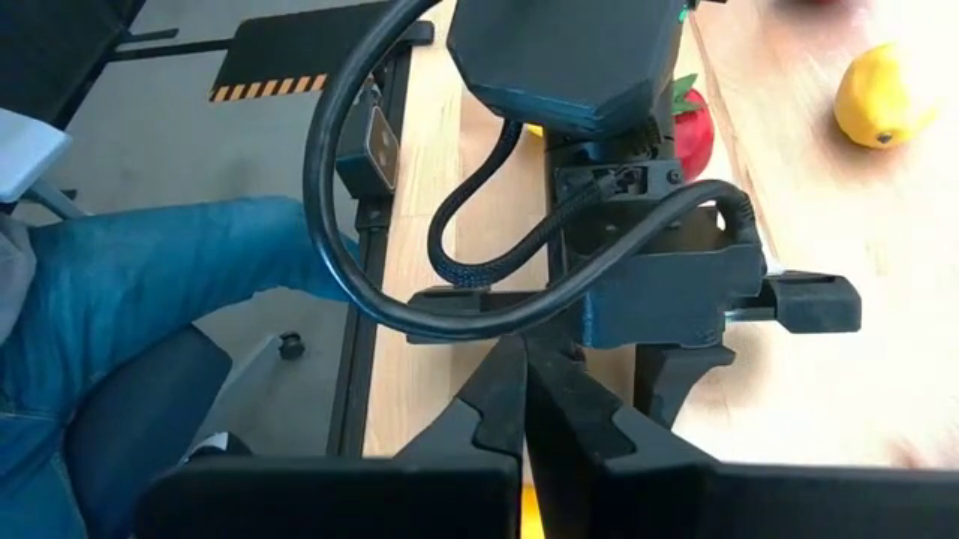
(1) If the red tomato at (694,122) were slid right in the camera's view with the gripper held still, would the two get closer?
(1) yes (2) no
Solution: (2) no
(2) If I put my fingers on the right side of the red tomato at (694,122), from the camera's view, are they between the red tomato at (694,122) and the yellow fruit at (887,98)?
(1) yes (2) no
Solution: (1) yes
